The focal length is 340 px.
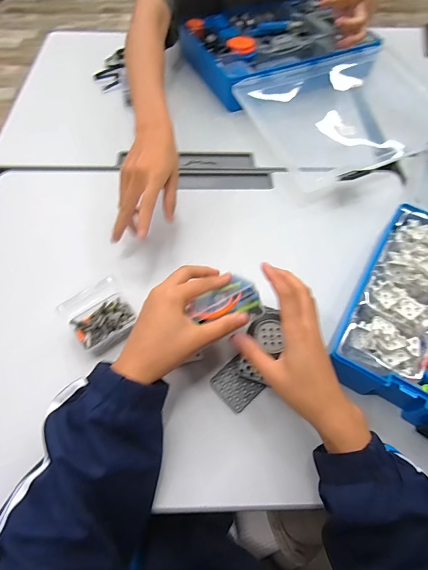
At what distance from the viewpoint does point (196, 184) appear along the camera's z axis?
1.968 ft

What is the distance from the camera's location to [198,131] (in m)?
0.67

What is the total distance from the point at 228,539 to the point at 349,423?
258 millimetres

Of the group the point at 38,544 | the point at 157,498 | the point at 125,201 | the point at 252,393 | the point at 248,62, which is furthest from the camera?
the point at 248,62

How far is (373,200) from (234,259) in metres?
0.25

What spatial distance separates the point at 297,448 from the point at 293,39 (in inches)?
31.60

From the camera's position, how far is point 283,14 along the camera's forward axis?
0.77m

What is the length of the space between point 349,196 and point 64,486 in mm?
554

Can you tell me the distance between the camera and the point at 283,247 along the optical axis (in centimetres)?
55.2

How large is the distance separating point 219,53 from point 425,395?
69.3cm

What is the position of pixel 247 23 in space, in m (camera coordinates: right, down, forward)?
(0.077, -0.592, 0.766)

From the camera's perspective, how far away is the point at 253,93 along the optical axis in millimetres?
618

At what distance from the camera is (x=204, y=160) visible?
61.5 centimetres

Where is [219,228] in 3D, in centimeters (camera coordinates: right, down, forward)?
(0.8, -9.0, 54.7)

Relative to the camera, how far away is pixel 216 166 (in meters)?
0.61

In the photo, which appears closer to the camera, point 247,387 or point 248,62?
point 247,387

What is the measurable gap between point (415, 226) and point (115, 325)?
16.49 inches

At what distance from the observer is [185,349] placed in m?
0.33

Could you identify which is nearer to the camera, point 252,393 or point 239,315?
point 239,315

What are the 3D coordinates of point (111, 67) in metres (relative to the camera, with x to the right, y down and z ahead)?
(-0.220, -0.468, 0.730)

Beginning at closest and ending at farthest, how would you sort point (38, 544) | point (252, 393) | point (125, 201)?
point (38, 544), point (252, 393), point (125, 201)

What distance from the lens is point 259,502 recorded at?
1.184ft

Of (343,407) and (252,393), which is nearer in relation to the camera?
(343,407)
